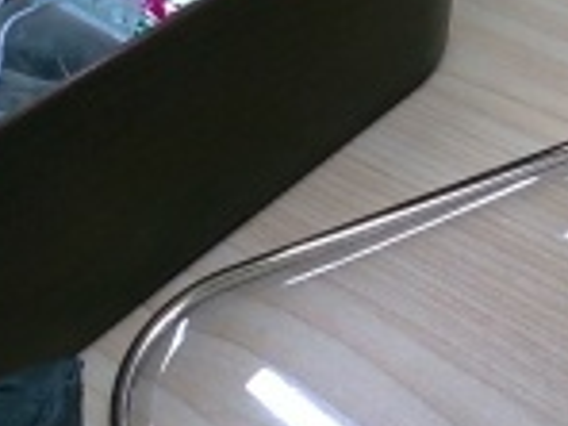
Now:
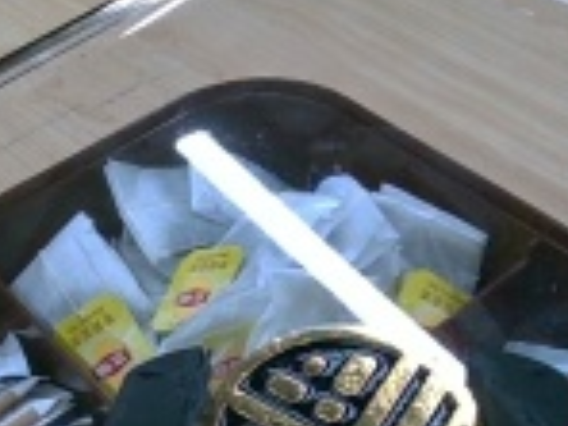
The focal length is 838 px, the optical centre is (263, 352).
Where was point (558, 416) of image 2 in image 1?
on the gripper
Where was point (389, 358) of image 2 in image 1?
moved
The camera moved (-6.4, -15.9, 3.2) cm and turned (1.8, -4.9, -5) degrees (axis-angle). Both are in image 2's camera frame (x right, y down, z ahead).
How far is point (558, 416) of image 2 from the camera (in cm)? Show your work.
In image 1: it moves with the camera, so can't triangulate
Depth by eye ≈ 8.1 cm
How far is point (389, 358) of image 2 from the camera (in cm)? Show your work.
In image 1: it moved, so can't triangulate
Depth by eye ≈ 8.8 cm
